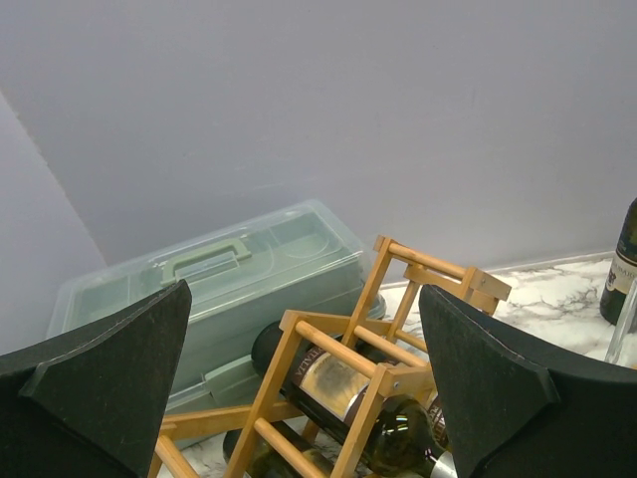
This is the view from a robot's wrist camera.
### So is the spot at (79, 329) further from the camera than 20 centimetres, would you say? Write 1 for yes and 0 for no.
0

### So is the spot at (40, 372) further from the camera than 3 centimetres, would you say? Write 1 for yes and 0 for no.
1

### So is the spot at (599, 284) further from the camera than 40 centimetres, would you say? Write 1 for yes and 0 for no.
1

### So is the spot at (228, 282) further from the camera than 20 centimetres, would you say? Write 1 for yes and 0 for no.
1

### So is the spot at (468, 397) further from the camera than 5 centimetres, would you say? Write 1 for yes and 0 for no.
1

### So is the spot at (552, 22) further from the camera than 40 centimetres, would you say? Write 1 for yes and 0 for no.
1

